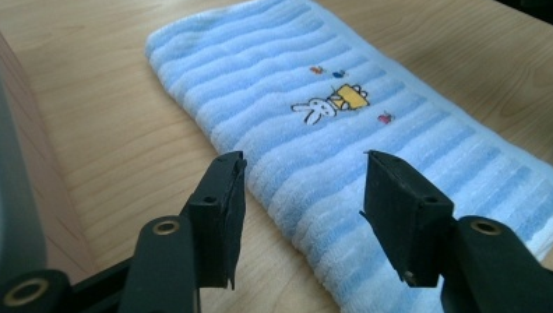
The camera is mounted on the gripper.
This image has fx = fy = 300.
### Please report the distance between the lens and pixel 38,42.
It's 0.242 metres away.

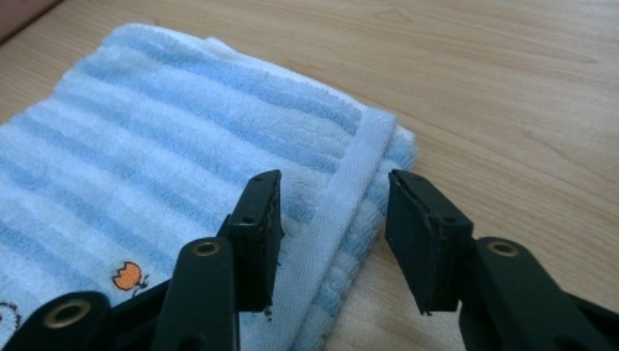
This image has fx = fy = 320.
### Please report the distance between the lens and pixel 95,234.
It's 0.107 metres away.

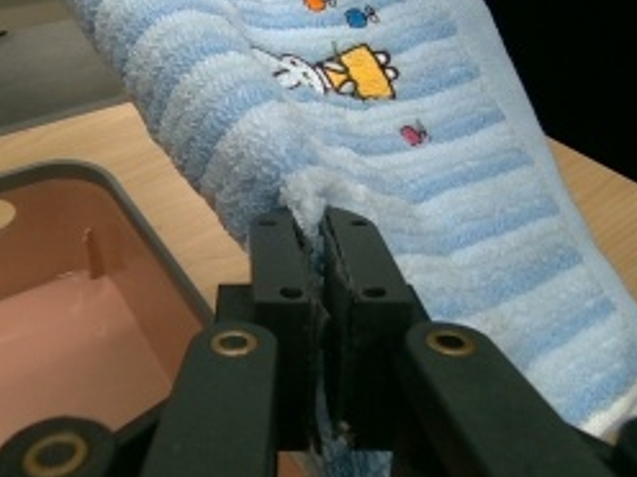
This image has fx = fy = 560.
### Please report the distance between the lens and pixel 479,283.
It's 0.180 metres away.

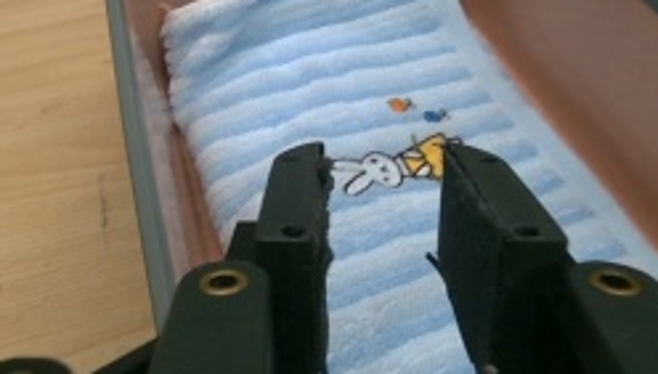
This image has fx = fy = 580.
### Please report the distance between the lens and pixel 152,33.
It's 0.261 metres away.

